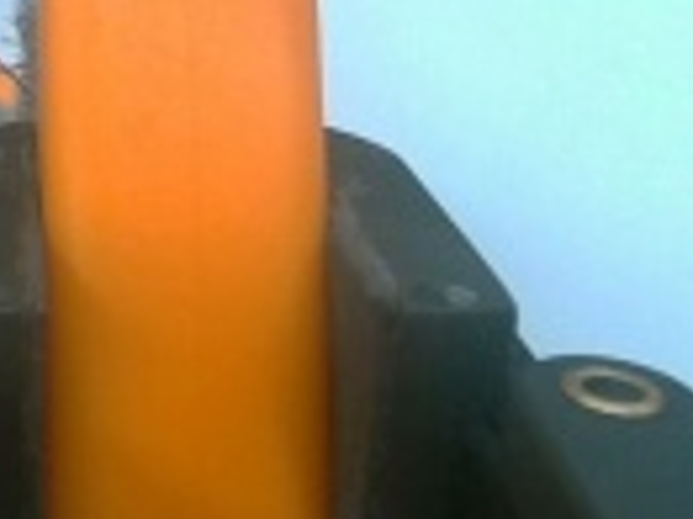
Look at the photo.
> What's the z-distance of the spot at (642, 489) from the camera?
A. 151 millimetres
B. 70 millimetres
B
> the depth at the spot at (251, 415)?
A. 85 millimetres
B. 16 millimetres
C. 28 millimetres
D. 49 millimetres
A
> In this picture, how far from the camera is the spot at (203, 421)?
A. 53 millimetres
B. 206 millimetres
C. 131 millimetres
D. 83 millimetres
D
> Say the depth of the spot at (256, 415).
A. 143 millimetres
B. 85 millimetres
B
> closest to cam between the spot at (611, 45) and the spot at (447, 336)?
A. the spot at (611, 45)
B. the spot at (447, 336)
B
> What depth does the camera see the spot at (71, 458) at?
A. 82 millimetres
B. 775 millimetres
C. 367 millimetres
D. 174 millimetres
A
